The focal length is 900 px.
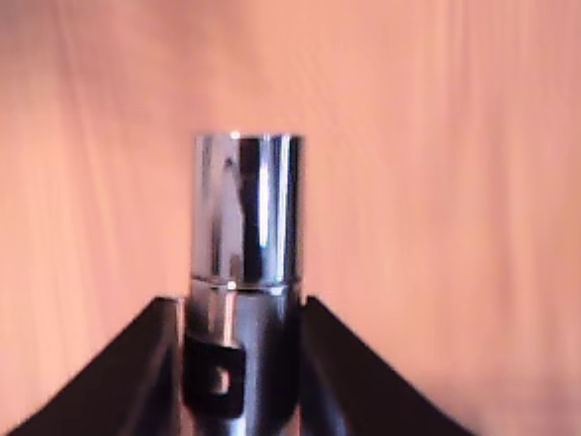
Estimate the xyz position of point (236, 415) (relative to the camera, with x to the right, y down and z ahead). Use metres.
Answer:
(-0.007, 0.024, 0.114)

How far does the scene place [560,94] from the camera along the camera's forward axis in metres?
0.252

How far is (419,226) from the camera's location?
0.792 feet

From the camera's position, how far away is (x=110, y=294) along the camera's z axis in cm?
23.6

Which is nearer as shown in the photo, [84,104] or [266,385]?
[266,385]

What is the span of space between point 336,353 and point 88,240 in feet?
0.464

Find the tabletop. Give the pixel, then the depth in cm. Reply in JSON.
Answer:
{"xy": [566, 54], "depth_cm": 25.6}

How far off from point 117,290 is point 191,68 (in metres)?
0.067

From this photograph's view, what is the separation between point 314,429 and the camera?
0.371ft

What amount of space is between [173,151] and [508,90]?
0.309 feet

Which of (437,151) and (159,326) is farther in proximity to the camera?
(437,151)

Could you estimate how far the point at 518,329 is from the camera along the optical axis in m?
0.234

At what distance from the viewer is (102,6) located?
0.260 meters

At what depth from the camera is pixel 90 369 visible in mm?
106

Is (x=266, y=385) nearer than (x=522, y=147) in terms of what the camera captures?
Yes

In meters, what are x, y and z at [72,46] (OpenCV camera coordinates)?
(-0.064, -0.050, 0.256)

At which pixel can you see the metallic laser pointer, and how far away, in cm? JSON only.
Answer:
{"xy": [246, 222], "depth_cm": 11.3}

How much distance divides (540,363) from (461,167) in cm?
5.3

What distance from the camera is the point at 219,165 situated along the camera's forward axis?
11.3cm
